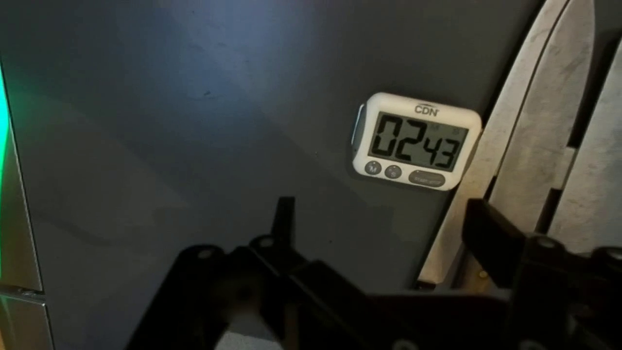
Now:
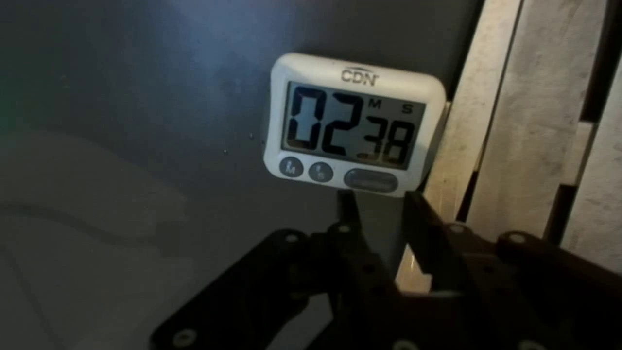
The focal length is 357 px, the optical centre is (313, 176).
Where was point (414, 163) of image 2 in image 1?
[457, 167]
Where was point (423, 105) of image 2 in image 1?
[466, 129]
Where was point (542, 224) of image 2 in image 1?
[536, 216]
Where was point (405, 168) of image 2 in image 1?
[451, 171]
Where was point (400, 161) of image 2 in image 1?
[447, 166]
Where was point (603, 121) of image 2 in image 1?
[582, 147]
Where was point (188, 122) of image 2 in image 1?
[293, 130]
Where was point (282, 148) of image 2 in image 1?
[368, 154]
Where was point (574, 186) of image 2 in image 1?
[560, 190]
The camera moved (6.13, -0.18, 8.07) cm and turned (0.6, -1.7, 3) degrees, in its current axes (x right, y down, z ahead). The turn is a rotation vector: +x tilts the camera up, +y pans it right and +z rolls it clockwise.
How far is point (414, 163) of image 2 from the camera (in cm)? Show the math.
Match in image 1: (457, 167)
Lens distortion: small
With the camera's turn undone = (457, 167) rotated by (-0.6, 1.7, -3) degrees = (469, 163)
Parallax in x = 469 - 414 = 55 px
Pixels from centre = 469 - 313 = 156 px
Depth = (focal length × move right - pixels from centre × move ahead) / parallax = (357 × 6.13 - 156 × 8.07) / 55 = (2188.41 - 1258.92) / 55 = 929.49 / 55 = 16.9 cm
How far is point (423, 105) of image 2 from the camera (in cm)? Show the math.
Match in image 1: (466, 129)
Lens distortion: small
With the camera's turn undone = (466, 129) rotated by (-0.6, 1.7, -3) degrees = (476, 124)
Parallax in x = 476 - 423 = 53 px
Pixels from centre = 476 - 313 = 163 px
Depth = (focal length × move right - pixels from centre × move ahead) / parallax = (357 × 6.13 - 163 × 8.07) / 53 = (2188.41 - 1315.41) / 53 = 873 / 53 = 16.5 cm
